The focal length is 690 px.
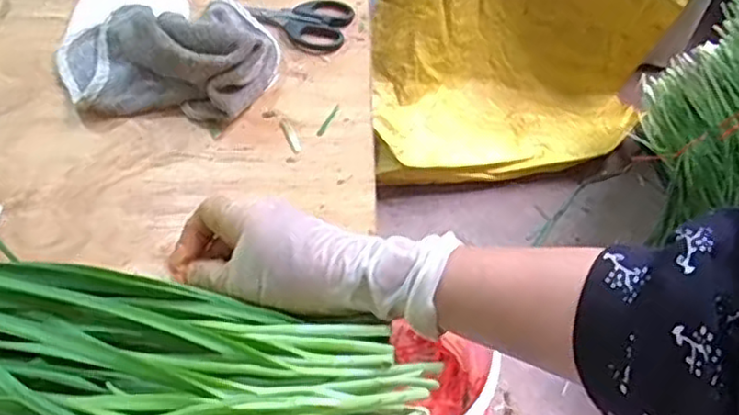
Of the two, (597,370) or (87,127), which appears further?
(87,127)

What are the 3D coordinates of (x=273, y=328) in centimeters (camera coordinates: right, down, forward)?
(-4.9, 6.3, 36.9)

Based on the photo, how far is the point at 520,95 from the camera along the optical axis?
3.981ft

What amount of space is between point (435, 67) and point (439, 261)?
2.622ft

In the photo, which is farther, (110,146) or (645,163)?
(645,163)

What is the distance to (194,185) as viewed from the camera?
19.68 inches

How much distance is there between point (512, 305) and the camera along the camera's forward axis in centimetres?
33.4

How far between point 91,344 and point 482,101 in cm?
90.5

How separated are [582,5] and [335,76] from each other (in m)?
0.70

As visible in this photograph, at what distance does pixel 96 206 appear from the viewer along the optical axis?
1.607ft

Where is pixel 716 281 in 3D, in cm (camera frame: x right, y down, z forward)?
(15.0, 3.2, 28.6)

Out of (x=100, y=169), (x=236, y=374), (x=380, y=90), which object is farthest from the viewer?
(x=380, y=90)

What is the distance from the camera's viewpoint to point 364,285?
1.186ft

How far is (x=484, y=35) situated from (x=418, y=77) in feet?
0.47

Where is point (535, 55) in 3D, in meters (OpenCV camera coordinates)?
(0.292, -0.267, 1.180)

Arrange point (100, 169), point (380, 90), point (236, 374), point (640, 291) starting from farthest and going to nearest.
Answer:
point (380, 90)
point (100, 169)
point (236, 374)
point (640, 291)

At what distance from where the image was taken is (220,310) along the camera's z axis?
381 mm

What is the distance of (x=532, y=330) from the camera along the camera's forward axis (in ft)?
1.09

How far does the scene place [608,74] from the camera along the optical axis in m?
1.24

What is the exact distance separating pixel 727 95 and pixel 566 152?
285 millimetres

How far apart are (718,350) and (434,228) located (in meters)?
0.85

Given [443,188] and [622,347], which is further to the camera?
[443,188]

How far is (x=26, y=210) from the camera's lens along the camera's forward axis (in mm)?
490
